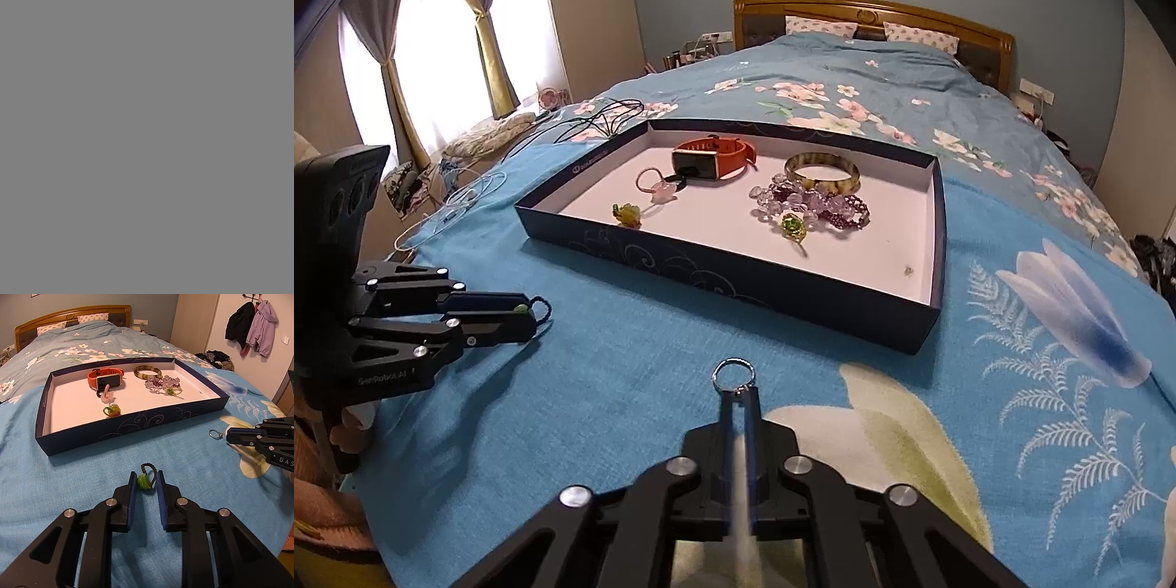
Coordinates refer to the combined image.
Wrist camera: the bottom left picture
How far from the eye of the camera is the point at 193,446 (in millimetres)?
170

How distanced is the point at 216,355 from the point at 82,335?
1.58 m

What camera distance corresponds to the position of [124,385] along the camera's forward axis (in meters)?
0.24

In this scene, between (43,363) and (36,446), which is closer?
(36,446)

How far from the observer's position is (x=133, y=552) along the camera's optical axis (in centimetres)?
8.6

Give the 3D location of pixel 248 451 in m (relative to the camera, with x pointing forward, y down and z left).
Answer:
(0.177, 0.017, -0.159)

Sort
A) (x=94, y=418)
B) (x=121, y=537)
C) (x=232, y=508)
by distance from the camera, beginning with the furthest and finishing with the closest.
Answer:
(x=94, y=418) > (x=232, y=508) > (x=121, y=537)

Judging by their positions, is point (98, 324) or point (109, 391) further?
point (98, 324)

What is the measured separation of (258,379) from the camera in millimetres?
1068

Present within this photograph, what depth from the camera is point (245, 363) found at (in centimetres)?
114.1

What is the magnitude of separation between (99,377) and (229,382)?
379 mm

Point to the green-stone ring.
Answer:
[144,482]

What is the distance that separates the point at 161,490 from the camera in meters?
0.10

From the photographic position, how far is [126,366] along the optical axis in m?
0.28

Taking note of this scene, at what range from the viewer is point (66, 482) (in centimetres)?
11.7

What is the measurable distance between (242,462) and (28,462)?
279 mm

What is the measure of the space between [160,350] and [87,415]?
0.88m

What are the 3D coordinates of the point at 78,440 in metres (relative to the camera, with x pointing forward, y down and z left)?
(0.137, 0.000, 0.074)
